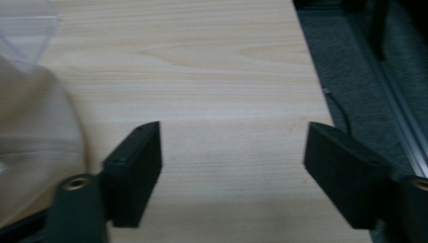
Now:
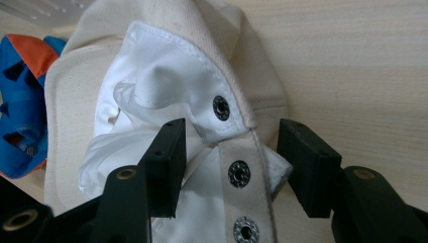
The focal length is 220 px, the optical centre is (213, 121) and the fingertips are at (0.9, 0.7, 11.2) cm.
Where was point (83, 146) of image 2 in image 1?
out of view
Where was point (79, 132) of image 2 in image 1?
out of view
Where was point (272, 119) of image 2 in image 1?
[53, 162]
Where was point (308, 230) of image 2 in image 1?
out of view
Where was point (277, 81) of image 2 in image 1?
[77, 131]
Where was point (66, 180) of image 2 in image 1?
out of view
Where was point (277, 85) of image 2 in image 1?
[75, 134]
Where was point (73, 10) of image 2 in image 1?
out of view
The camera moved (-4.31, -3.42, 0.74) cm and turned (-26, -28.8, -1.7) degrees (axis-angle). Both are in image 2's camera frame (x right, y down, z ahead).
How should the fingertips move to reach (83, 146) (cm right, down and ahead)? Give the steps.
Same point in image 1: out of view, so can't triangulate
Depth by eye ≈ 22.6 cm
Right of the camera = (x - centre x) * depth / focal length = (83 - 213) * 22.6 / 220 = -13.4 cm
Down from the camera = (y - centre y) * depth / focal length = (146 - 121) * 22.6 / 220 = 2.6 cm
From the fingertips = (right, down, depth) - fingertips = (-13.4, 2.6, 22.6) - (0.9, 0.7, 11.2) = (-14.3, 1.9, 11.4) cm
Would closing now pinch that exact spot? no
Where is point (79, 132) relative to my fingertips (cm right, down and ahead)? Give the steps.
Same point in image 1: out of view, so can't triangulate
Depth by eye ≈ 22.6 cm
Right of the camera = (x - centre x) * depth / focal length = (79 - 213) * 22.6 / 220 = -13.8 cm
Down from the camera = (y - centre y) * depth / focal length = (132 - 121) * 22.6 / 220 = 1.1 cm
From the fingertips = (right, down, depth) - fingertips = (-13.8, 1.1, 22.6) - (0.9, 0.7, 11.2) = (-14.7, 0.4, 11.4) cm
Would closing now pinch that exact spot? no
